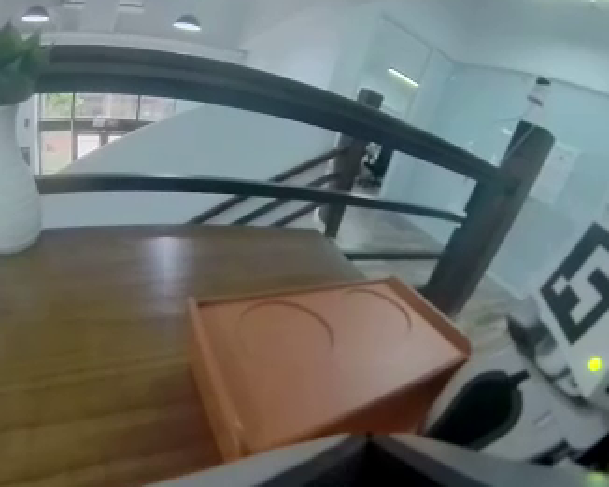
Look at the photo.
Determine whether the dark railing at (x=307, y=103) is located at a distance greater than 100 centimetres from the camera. no
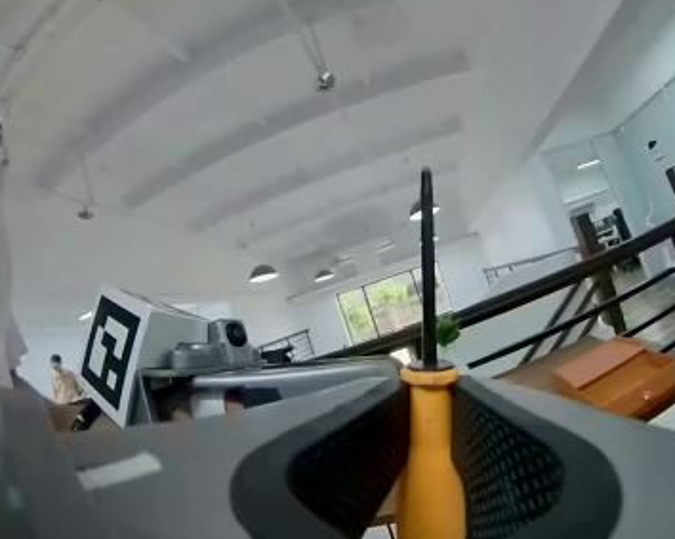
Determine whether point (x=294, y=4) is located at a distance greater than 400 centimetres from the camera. no
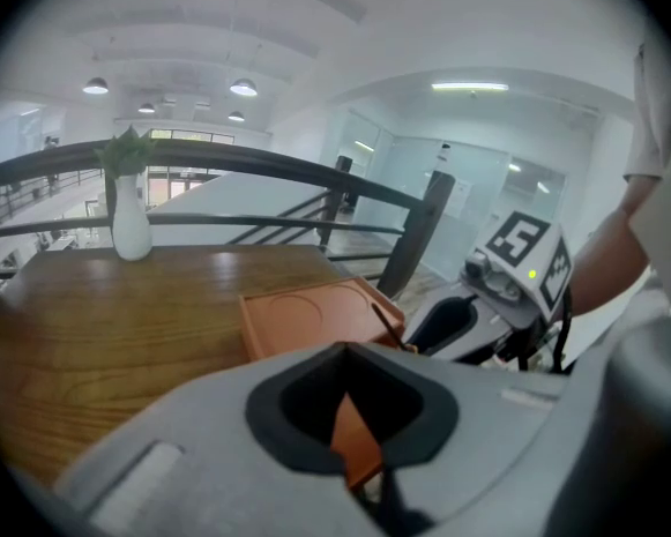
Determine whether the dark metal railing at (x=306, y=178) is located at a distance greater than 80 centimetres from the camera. no
